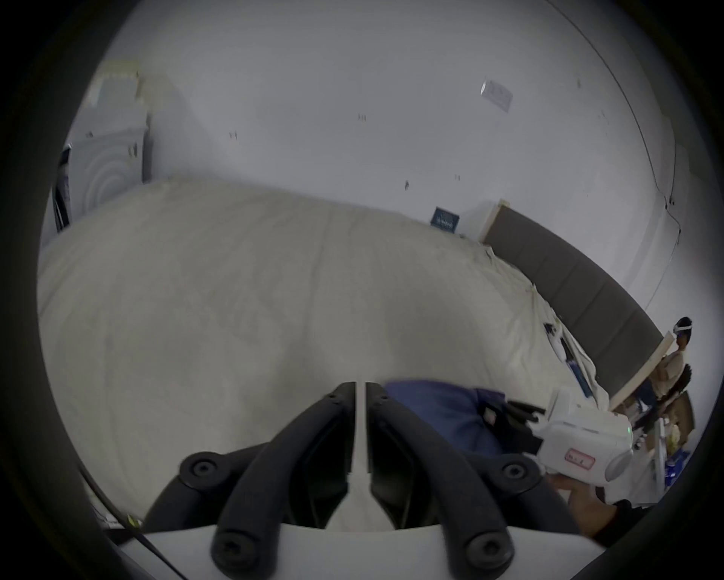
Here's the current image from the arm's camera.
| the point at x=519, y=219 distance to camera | 916 millimeters |
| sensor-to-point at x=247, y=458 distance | 50 millimeters |
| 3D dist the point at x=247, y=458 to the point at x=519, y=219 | 1314 millimeters |
